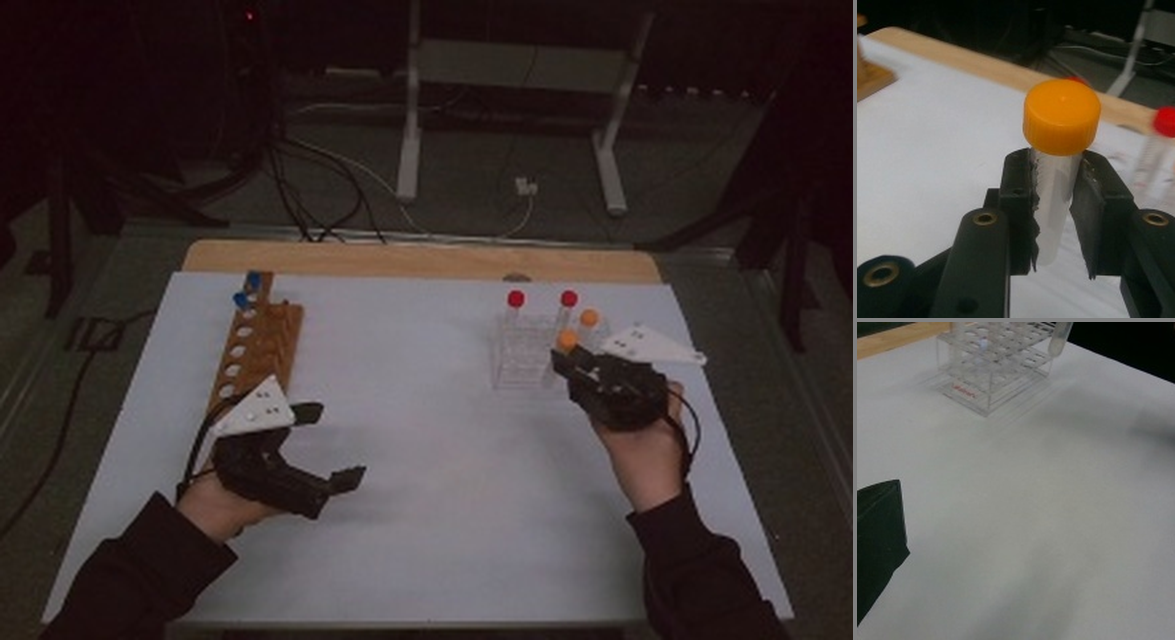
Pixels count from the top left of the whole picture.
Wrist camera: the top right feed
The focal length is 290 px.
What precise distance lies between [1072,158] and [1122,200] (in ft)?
0.055

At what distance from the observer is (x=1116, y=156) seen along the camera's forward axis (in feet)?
1.079

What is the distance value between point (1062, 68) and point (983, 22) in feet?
1.794

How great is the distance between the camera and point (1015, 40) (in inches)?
60.77

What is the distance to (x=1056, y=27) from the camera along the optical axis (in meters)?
1.774

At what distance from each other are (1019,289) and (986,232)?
0.604ft

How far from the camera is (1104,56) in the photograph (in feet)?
6.101

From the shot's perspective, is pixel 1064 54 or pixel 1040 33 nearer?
pixel 1040 33

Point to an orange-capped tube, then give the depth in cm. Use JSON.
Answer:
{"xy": [1060, 151], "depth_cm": 6.6}

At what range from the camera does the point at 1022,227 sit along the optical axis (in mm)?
77

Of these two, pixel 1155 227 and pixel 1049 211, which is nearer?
pixel 1155 227

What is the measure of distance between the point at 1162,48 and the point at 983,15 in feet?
3.880

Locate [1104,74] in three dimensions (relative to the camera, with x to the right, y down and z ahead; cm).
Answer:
(52.6, -50.1, 169.7)

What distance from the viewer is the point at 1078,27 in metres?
2.079

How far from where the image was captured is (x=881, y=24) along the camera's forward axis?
134.6 cm

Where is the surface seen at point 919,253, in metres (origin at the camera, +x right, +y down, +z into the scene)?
(-0.082, 0.081, 0.248)

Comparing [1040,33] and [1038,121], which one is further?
[1040,33]

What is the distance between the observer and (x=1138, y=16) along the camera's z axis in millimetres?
1851
